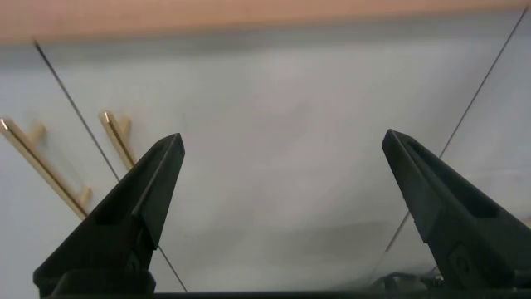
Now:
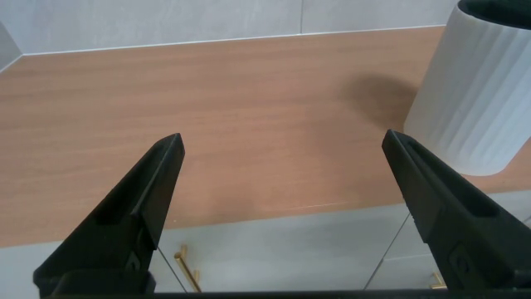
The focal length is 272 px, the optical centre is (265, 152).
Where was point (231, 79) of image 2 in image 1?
out of view
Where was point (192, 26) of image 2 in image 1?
out of view
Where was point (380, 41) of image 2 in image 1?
out of view
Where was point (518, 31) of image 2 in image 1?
out of view
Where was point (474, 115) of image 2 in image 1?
out of view
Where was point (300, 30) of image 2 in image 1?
out of view
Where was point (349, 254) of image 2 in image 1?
[376, 193]
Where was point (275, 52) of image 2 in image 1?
out of view
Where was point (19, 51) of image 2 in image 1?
out of view
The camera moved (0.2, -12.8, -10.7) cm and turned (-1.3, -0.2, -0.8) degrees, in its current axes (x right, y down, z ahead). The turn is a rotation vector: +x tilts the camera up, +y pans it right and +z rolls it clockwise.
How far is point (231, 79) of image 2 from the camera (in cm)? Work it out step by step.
Same point in image 1: out of view, so can't triangulate
Depth by eye ≈ 51.8 cm
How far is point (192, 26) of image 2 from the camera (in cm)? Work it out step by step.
Same point in image 1: out of view, so can't triangulate
Depth by eye ≈ 69.1 cm
